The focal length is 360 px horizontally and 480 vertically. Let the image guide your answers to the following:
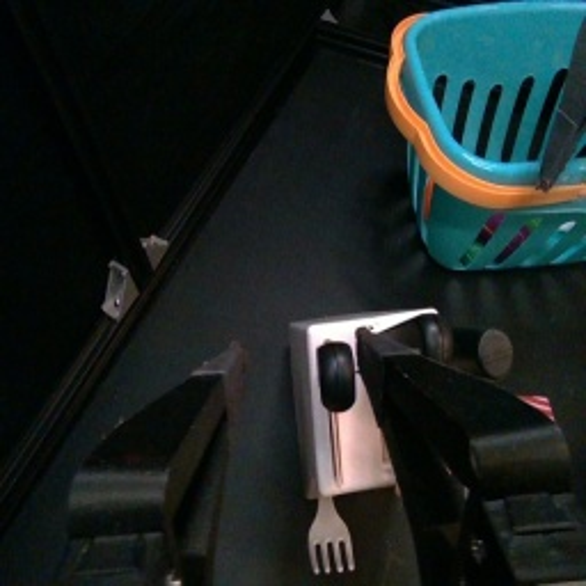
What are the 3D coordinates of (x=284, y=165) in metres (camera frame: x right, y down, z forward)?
(-0.011, -0.117, 0.433)

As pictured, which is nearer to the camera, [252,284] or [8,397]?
[8,397]

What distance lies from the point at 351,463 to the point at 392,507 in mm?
115

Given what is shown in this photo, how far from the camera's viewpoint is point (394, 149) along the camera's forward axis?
44.3 cm

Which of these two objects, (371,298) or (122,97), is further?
(371,298)

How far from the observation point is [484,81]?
14.28 inches

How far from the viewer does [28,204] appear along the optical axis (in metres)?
0.24

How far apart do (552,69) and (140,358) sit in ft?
1.49

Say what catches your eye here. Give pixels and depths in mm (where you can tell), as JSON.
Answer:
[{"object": "black knob", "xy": [344, 392], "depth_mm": 128}, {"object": "fork", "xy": [333, 548]}]

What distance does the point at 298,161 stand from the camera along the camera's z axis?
1.433 ft

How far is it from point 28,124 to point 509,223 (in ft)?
1.14

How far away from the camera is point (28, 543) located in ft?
0.89

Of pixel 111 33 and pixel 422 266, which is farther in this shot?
pixel 422 266

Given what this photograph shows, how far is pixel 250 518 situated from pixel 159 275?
19.5 centimetres

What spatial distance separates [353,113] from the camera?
47.4 centimetres

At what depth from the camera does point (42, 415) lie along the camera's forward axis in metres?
0.30

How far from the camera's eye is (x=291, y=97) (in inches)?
19.30

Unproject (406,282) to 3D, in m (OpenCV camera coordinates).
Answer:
(0.113, -0.010, 0.360)
